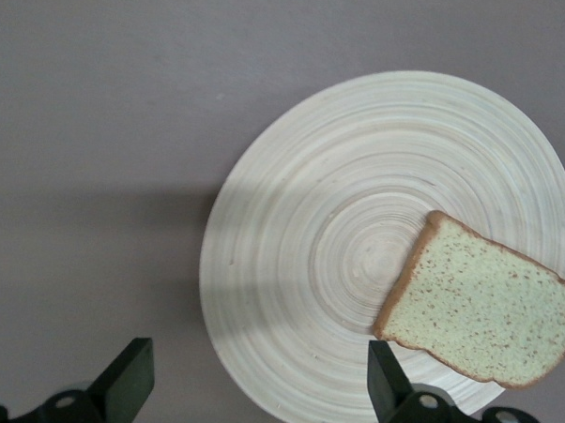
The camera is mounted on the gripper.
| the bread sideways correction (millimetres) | right by 159 |
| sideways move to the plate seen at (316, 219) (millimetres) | right by 35 |
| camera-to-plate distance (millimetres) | 287 |
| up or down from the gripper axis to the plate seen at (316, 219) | up |
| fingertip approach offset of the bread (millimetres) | 123 |
